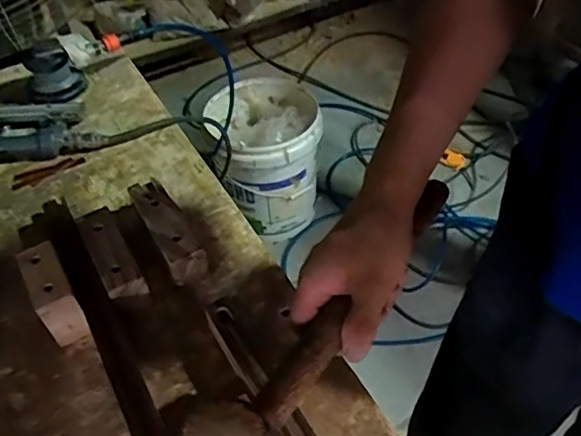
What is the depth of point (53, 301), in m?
0.649
